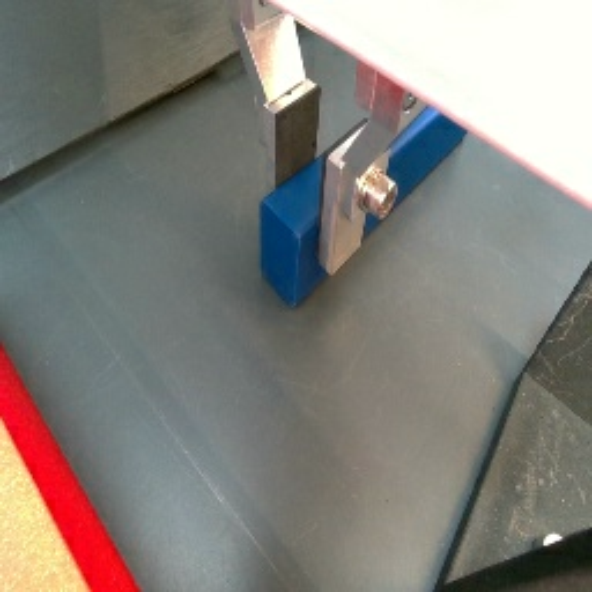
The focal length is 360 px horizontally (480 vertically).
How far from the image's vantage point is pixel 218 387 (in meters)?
0.133

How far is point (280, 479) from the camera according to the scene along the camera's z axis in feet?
0.392

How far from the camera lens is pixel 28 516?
6.4cm

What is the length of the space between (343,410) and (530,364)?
2.91 inches

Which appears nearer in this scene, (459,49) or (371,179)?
(459,49)

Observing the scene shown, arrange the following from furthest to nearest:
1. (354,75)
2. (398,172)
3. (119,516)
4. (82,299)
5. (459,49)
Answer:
(354,75), (398,172), (82,299), (119,516), (459,49)

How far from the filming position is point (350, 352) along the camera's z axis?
0.144 m

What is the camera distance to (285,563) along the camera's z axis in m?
0.109

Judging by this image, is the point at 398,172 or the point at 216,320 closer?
the point at 216,320

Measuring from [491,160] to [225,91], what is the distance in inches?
6.40

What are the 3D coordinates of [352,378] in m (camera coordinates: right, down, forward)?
(0.024, 0.023, 0.139)

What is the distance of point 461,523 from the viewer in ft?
0.382

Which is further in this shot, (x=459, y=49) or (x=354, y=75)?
(x=354, y=75)

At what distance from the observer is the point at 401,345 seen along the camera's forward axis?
147 mm

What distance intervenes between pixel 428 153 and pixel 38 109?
0.641 ft

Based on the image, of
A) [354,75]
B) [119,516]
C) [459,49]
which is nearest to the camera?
[459,49]

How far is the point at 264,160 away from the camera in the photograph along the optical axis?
0.639ft

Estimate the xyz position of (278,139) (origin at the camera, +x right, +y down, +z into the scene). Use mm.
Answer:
(-4, -45, 136)

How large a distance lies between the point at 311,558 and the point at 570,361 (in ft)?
0.352

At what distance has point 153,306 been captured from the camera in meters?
0.147

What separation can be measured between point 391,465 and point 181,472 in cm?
7.1

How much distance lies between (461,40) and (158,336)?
12.1 centimetres

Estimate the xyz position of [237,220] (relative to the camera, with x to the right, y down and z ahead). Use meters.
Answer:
(-0.025, -0.028, 0.172)
